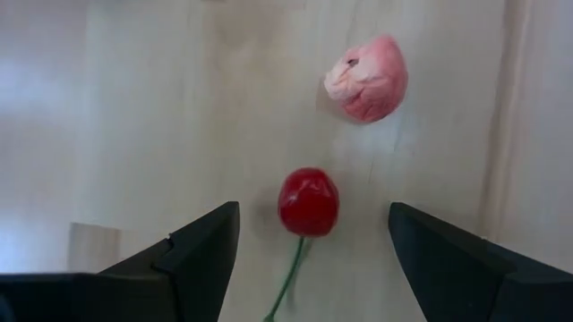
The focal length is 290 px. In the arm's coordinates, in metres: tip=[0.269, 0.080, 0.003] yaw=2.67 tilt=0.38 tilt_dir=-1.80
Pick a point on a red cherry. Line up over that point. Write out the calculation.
Red cherry: at (309, 201)
Going straight down, the gripper lands at: (315, 214)
Offset right in the image ≈ -0.002 m
Offset up in the image ≈ 0.007 m
Image right, in the arm's axes = (cos(yaw), sin(yaw)) = (cos(2.67), sin(2.67)) = (-0.891, 0.454)
Image up, in the arm's axes = (-sin(yaw), cos(yaw)) = (-0.454, -0.891)
Move = offset right · image right + offset up · image up = -0.002 · (-0.891, 0.454) + 0.007 · (-0.454, -0.891) = (-0.001, -0.007) m
Goal = tip + move = (0.269, 0.080) + (-0.001, -0.007) = (0.268, 0.073) m
Distance to move = √((-0.001)² + (-0.007)²) = 0.007 m
Lined up before the move (within 0.02 m)? 0.007 < 0.02, so yes
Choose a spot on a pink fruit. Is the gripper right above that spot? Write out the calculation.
Pink fruit: at (368, 78)
Going straight down, the gripper lands at: (315, 214)
Offset right in the image ≈ 0.017 m
Offset up in the image ≈ 0.046 m
Image right, in the arm's axes = (cos(yaw), sin(yaw)) = (cos(2.67), sin(2.67)) = (-0.891, 0.454)
Image up, in the arm's axes = (-sin(yaw), cos(yaw)) = (-0.454, -0.891)
Move = offset right · image right + offset up · image up = 0.017 · (-0.891, 0.454) + 0.046 · (-0.454, -0.891) = (-0.036, -0.033) m
Goal = tip + move = (0.269, 0.080) + (-0.036, -0.033) = (0.233, 0.047) m
Distance to move = √((-0.036)² + (-0.033)²) = 0.049 m
Lined up (within 0.02 m)? 0.049 ≥ 0.02, so no
